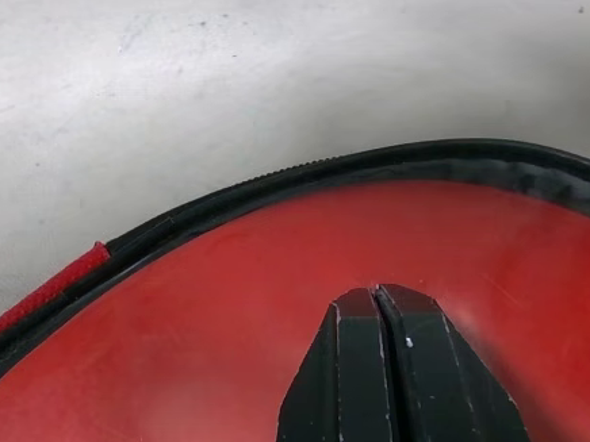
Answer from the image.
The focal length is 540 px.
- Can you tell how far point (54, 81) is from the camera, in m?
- 0.179 m.
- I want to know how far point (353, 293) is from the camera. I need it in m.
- 0.097 m.
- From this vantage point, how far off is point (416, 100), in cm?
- 16.2 cm.
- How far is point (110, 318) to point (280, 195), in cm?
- 4.7 cm.
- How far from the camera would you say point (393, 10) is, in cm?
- 19.0 cm.
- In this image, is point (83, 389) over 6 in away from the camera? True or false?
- False.
